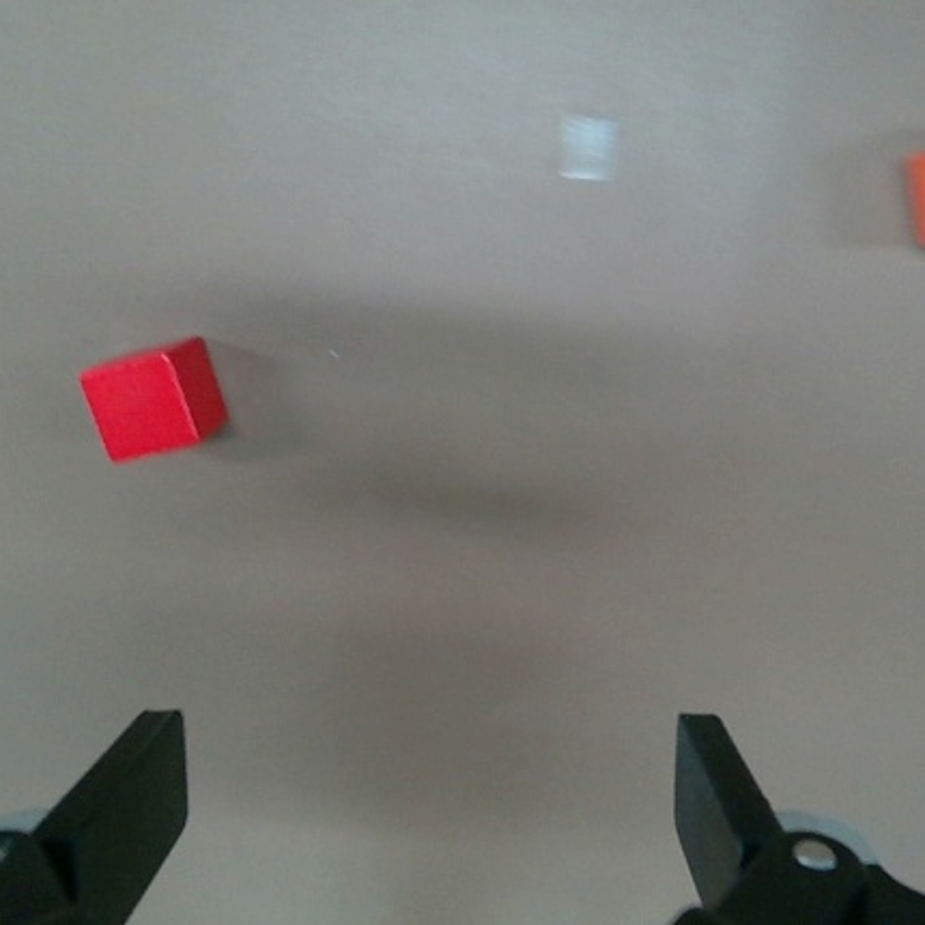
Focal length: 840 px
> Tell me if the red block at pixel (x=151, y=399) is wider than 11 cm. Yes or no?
no
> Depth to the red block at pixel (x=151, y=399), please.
approx. 41 cm
